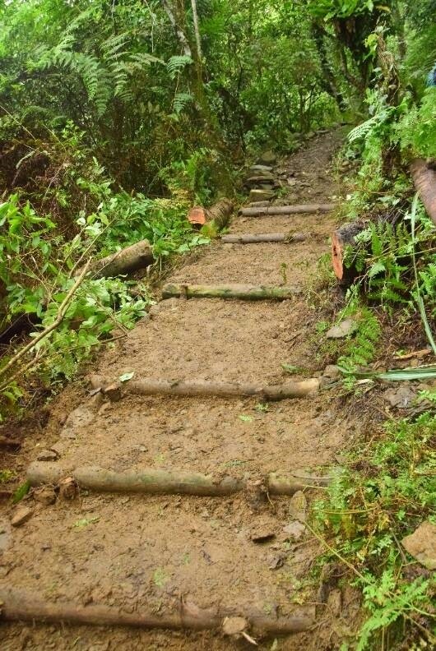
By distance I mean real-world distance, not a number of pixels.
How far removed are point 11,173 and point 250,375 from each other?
158 inches

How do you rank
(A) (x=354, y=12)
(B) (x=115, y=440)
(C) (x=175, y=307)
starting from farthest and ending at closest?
(A) (x=354, y=12), (C) (x=175, y=307), (B) (x=115, y=440)

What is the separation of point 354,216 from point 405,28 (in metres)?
6.36

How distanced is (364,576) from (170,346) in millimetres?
2305

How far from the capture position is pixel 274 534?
2.26m

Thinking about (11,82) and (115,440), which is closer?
(115,440)

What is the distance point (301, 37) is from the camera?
8.91 m

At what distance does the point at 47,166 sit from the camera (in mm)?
5656

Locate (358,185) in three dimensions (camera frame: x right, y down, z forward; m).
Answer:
(1.40, -1.40, 4.91)

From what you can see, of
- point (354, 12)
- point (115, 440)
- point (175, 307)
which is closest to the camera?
point (115, 440)

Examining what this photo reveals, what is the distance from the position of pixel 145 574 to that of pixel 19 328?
9.18ft

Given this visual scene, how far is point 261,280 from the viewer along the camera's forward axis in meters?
4.63

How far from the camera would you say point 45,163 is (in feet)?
18.5

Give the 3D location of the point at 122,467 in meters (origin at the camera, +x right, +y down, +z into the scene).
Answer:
(-0.53, 0.79, 2.73)

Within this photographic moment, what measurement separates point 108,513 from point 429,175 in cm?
311

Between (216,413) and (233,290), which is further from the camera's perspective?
(233,290)

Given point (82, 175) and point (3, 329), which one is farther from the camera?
point (82, 175)

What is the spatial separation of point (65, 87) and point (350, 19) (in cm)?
415

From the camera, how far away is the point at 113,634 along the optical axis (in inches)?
80.7

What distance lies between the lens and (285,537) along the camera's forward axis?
7.34 ft

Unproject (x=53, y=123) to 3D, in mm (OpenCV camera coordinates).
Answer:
(-1953, -2404, 5863)

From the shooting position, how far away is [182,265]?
5254mm

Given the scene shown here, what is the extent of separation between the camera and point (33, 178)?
5570 millimetres
